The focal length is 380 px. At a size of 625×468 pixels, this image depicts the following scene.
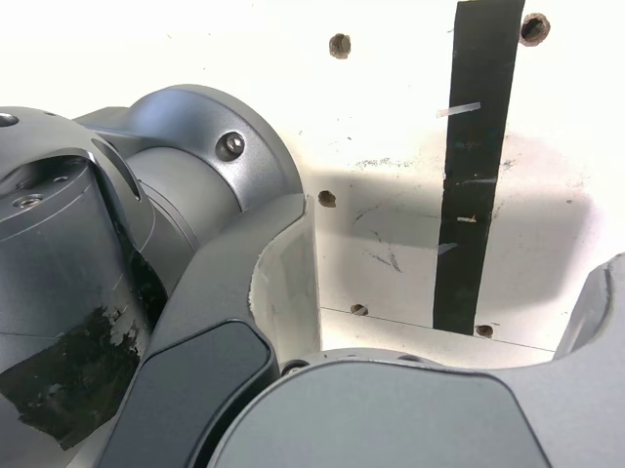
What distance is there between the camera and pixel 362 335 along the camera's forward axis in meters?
0.23

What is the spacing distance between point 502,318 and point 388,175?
0.09 meters

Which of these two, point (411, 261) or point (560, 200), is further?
point (411, 261)

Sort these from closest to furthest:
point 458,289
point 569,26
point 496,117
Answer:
point 569,26 < point 496,117 < point 458,289

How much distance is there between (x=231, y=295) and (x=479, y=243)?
0.429 feet

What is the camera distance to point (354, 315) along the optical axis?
0.735ft

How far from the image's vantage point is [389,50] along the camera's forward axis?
142 mm

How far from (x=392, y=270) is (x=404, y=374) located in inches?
5.55

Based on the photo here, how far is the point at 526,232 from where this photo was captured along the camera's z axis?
0.527 feet

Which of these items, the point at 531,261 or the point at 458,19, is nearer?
the point at 458,19

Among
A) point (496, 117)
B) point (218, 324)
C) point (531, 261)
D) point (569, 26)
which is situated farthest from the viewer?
point (531, 261)

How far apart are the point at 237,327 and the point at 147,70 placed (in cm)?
16.0

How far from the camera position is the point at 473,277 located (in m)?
0.18

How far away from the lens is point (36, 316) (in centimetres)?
9.6

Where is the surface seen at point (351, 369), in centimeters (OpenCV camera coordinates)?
(0.7, 2.1, 6.0)

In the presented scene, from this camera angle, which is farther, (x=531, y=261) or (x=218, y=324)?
(x=531, y=261)

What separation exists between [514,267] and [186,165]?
153 millimetres

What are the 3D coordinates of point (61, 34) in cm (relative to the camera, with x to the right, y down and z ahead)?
(-12.4, -10.0, 18.8)

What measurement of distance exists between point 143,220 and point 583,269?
175 mm

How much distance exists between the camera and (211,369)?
2.61 inches

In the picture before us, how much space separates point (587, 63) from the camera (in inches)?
4.86

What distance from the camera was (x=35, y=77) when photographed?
208 mm

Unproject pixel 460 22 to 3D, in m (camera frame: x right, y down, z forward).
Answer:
(0.052, -0.073, 0.129)
